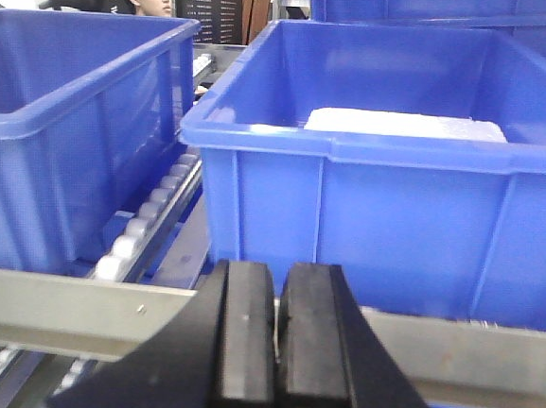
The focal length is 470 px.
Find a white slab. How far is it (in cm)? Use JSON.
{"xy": [403, 126], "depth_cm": 60.9}
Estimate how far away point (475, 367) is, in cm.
39.4
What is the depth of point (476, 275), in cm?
39.2
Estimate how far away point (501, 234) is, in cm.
37.0
